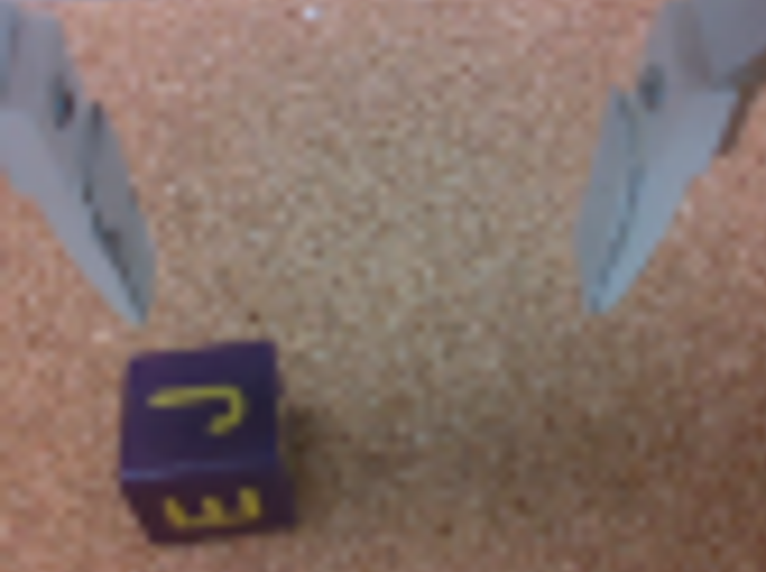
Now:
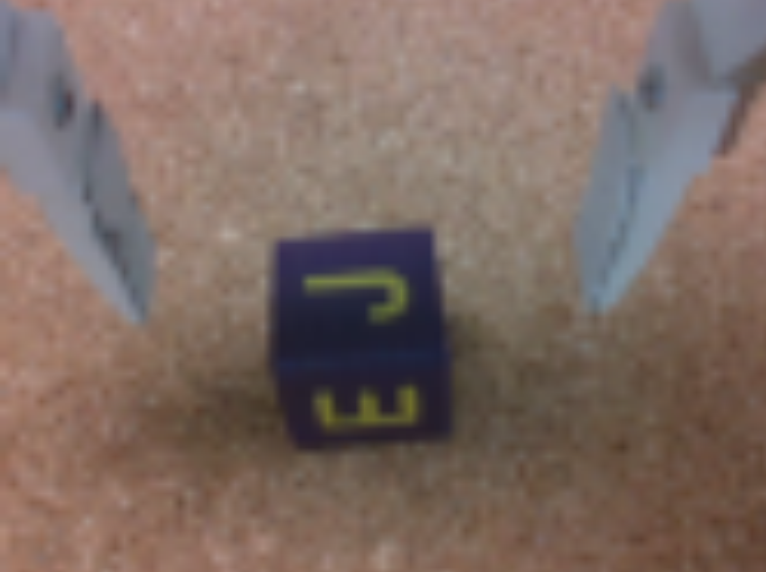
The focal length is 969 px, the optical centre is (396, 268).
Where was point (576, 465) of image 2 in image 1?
[406, 548]
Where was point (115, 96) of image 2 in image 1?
[2, 203]
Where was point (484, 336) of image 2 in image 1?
[331, 428]
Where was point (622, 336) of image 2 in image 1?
[454, 424]
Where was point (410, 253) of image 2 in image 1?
[252, 365]
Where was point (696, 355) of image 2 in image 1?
[517, 439]
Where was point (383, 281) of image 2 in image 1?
[224, 393]
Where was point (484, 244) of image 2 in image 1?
[336, 339]
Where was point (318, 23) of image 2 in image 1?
[195, 124]
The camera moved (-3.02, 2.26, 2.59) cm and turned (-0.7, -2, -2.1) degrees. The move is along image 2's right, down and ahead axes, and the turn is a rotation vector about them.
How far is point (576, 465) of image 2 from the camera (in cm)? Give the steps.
In image 1: (406, 548)
Lens distortion: small
Corrected for the turn = (406, 548) rotated by (0.7, 2, 2.1) degrees = (430, 536)
Shift in x = 430 - 576 = -146 px
Pixels from centre = 430 - 396 = 34 px
Depth = (focal length * move right - pixels from centre * move ahead) / shift = (969 * (-3.02) - 34 * 2.59) / (-146) = (-2926.38 - 88.06) / (-146) = -3014.44 / (-146) = 20.6 cm
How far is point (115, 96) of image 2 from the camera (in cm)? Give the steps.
In image 1: (2, 203)
Lens distortion: small
Corrected for the turn = (2, 203) rotated by (0.7, 2, 2.1) degrees = (43, 178)
Shift in y = 178 - 96 = 82 px
Pixels from centre = 178 - 268 = -90 px
Depth = (focal length * move down - pixels from centre * move ahead) / shift = (969 * 2.26 - (-90) * 2.59) / 82 = (2189.94 - (-233.1)) / 82 = 2423.04 / 82 = 29.5 cm
